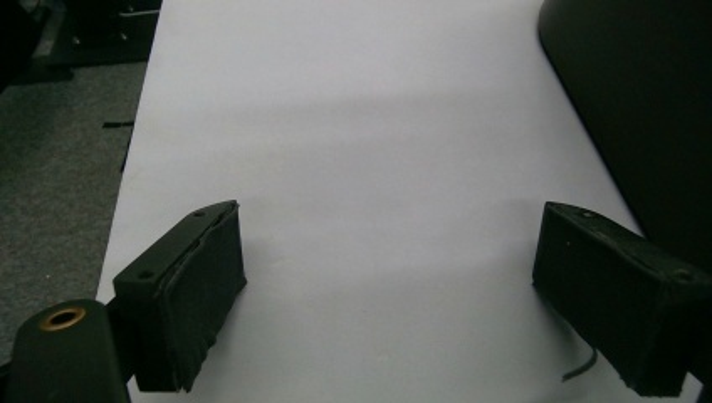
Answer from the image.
Prompt: Work out how far the spot at <474, 200> is from the spot at <598, 370>. Answer in inches.
Response: 2.9 inches.

Prompt: How far is the spot at <57, 109> from me, looking through this camera, in inches?
Response: 40.9 inches.

Prompt: Distance, the spot at <670, 373> to the spot at <608, 375>, in inches?
Response: 1.7 inches.

Prompt: For this image, determine the depth of the spot at <81, 279>. Answer in inches.
Response: 32.2 inches.

Prompt: whats closer to the camera the spot at <670, 373> or the spot at <598, 370>
Response: The spot at <670, 373>.

Prompt: quick q: the spot at <464, 193> under 4 inches from the cam? Write 1 for yes and 0 for no.
Response: 0

Prompt: Which of these is closer to the viewer: the spot at <608, 375> or the spot at <474, 200>?
Response: The spot at <608, 375>.

